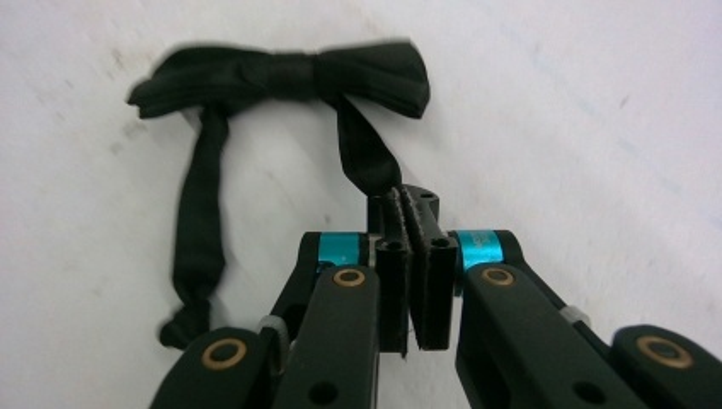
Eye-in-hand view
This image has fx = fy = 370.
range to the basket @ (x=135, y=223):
no basket in this image
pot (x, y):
can't see any pot
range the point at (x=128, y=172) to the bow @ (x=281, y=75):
68 millimetres
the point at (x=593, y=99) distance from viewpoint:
139 millimetres
